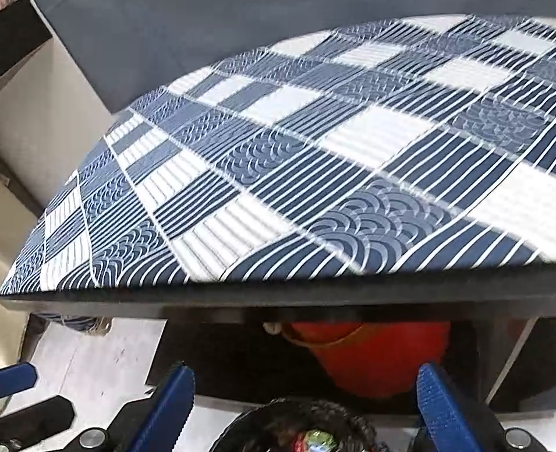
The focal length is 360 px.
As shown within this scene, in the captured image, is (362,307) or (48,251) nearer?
(362,307)

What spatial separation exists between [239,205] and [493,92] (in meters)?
0.256

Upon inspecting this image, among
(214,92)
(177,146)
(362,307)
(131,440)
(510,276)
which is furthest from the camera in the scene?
(214,92)

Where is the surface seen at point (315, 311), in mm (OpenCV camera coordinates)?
(22, 50, 205)

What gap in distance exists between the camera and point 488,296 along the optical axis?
15.9cm

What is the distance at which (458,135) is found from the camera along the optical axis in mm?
249

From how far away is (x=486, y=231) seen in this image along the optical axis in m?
0.176

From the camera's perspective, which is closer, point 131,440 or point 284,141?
point 131,440

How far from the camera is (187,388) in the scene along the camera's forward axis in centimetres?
10.5

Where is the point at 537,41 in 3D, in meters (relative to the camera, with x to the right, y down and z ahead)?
(0.329, -0.262, 0.333)

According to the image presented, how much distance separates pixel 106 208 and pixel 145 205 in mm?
73

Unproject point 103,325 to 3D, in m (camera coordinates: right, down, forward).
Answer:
(-0.310, 0.164, 0.558)

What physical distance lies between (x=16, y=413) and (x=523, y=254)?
0.266 meters

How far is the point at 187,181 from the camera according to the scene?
34.8 centimetres

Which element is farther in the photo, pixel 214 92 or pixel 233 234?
pixel 214 92

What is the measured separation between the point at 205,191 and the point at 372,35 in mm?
354

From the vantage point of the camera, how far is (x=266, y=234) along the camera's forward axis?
0.243m

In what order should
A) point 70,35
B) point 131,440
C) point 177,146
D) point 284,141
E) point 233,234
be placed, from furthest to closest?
point 70,35 → point 177,146 → point 284,141 → point 233,234 → point 131,440

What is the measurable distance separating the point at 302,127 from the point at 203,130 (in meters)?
0.151

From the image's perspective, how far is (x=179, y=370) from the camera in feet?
0.343

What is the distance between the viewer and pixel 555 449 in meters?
0.328

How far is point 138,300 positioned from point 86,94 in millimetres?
683

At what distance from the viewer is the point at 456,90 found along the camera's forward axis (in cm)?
29.6
